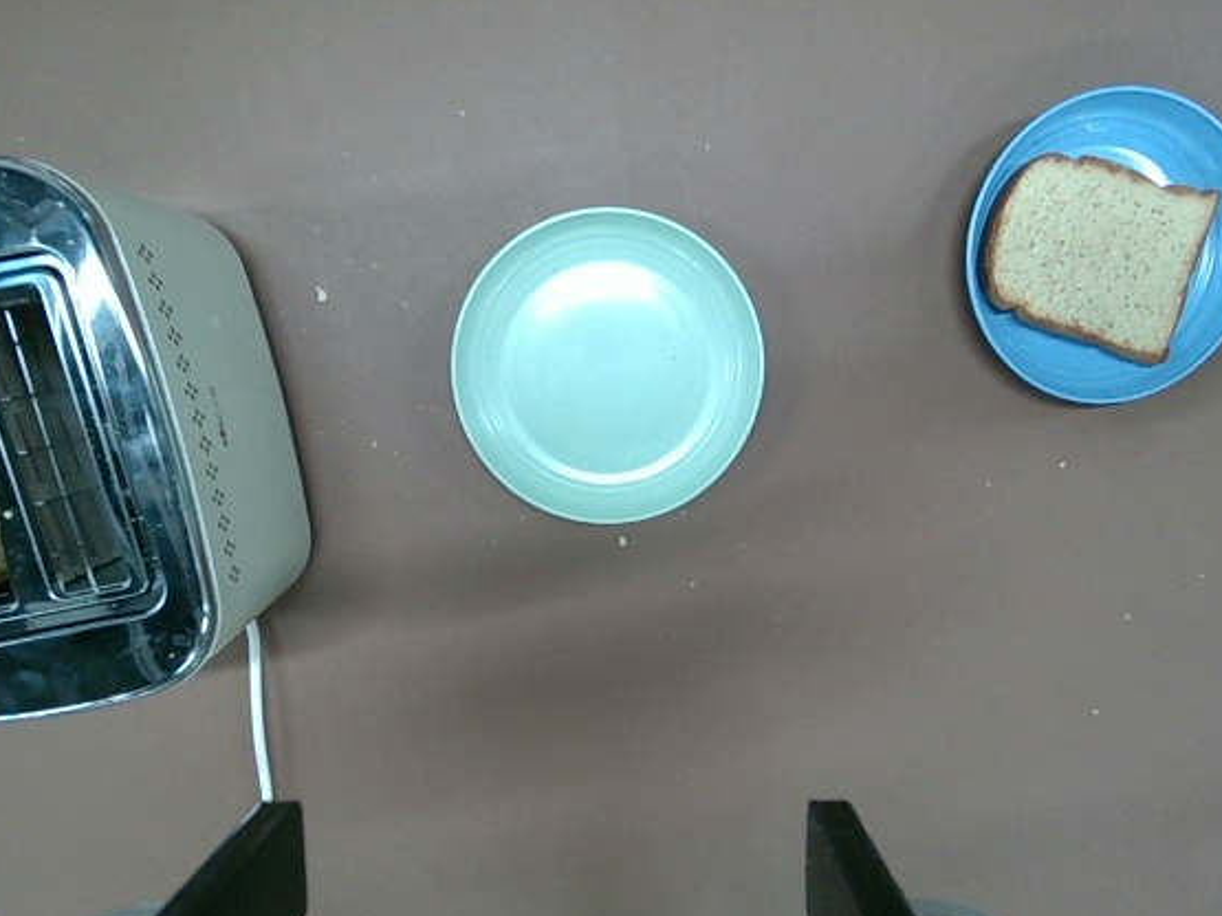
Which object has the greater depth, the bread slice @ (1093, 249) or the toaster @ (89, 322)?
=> the bread slice
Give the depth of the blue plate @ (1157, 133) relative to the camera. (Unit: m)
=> 0.552 m
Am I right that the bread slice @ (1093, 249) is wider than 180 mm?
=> no
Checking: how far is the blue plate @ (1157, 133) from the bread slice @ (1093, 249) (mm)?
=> 89 mm
